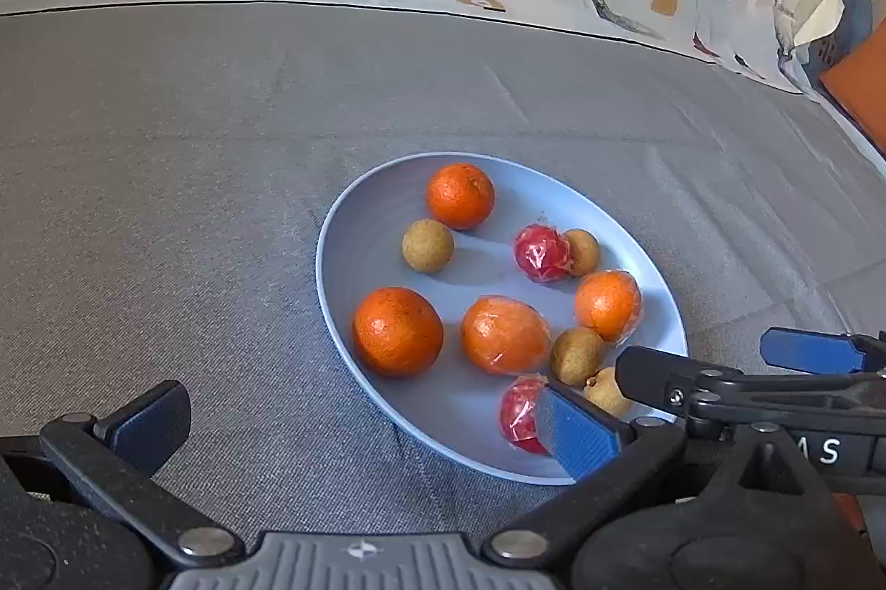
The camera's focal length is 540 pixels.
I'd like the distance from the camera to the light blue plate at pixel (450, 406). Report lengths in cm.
Somewhere near 22.3 cm.
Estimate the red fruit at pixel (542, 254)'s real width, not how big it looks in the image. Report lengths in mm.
Close to 35 mm.
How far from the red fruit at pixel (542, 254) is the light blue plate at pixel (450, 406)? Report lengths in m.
0.099 m
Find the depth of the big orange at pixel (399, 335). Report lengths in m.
Depth: 0.209 m.
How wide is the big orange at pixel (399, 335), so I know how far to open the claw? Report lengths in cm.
The big orange at pixel (399, 335): about 3.7 cm.
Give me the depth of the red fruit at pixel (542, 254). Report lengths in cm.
It's roughly 27.1 cm from the lens.
